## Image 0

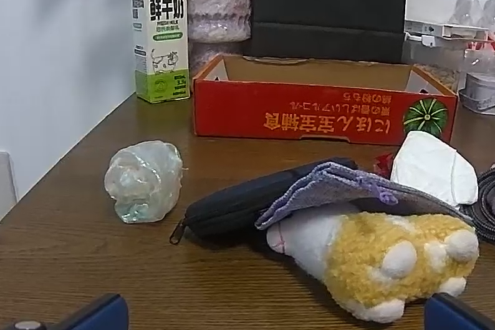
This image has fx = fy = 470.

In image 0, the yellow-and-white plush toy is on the right.
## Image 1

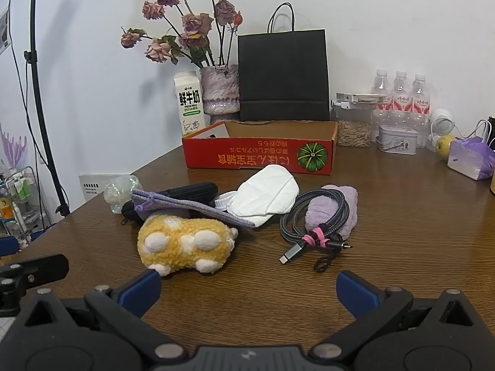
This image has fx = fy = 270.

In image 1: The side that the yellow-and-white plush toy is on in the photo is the left.
